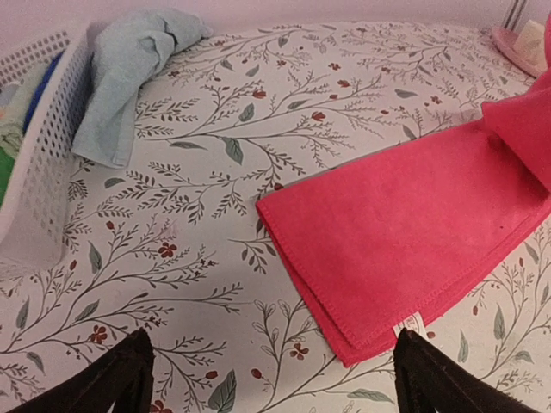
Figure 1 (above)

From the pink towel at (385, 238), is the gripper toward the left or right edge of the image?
left
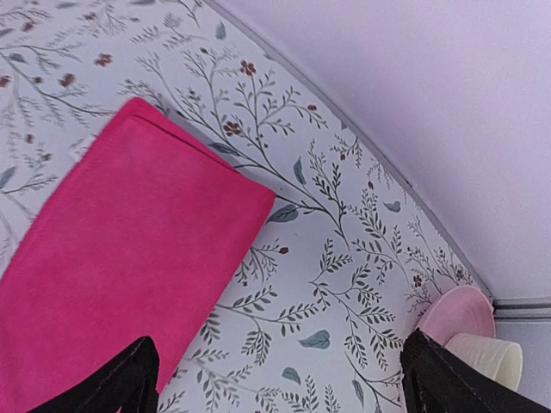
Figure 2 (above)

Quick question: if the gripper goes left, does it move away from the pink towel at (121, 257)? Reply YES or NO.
NO
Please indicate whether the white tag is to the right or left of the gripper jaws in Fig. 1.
right
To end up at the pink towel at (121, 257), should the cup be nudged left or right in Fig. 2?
left
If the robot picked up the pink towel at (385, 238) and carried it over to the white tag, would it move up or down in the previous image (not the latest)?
down
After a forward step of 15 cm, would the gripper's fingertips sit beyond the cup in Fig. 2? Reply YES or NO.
YES
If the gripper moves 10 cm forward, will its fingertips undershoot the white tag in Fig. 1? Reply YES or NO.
NO
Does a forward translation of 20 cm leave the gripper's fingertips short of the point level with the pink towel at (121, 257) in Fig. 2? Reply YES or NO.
NO
